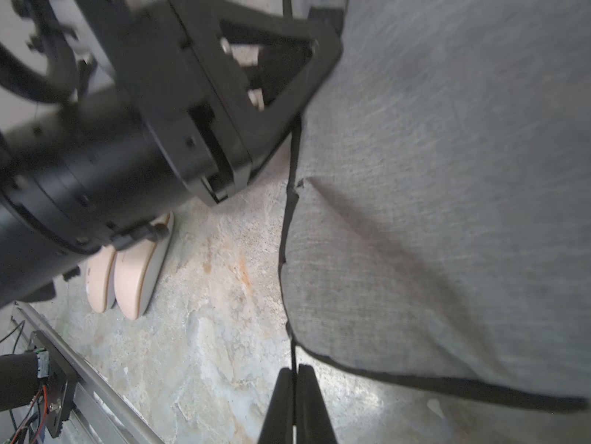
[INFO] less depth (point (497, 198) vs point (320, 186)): Point (497, 198).
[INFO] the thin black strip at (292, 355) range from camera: 14.5 centimeters.
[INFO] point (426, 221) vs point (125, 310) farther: Point (125, 310).
